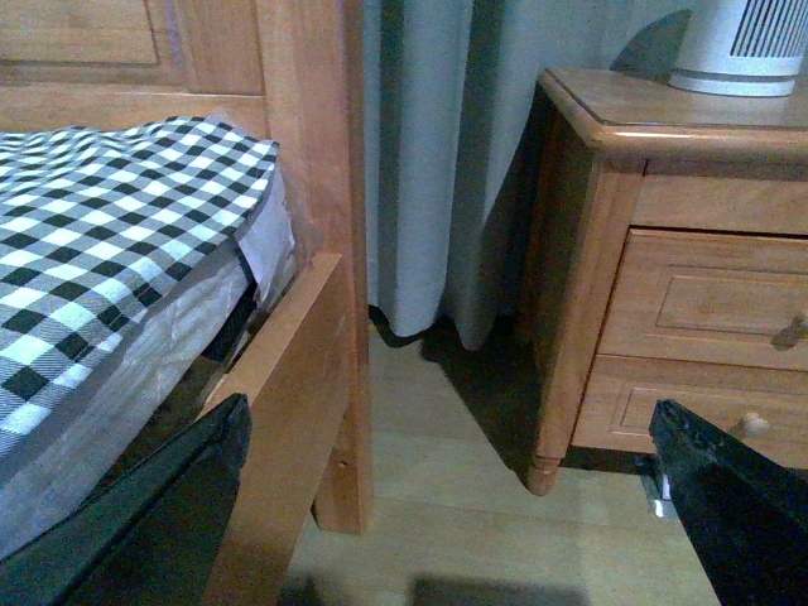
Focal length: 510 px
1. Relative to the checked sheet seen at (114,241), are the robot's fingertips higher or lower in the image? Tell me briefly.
In the image, the robot's fingertips appear lower than the checked sheet seen at (114,241).
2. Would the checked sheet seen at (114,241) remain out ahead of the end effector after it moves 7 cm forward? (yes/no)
yes
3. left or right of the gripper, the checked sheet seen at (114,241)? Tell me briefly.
Compared with the jaws, the checked sheet seen at (114,241) is off to the left.
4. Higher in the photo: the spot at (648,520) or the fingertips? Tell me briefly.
The fingertips are higher in the photo.
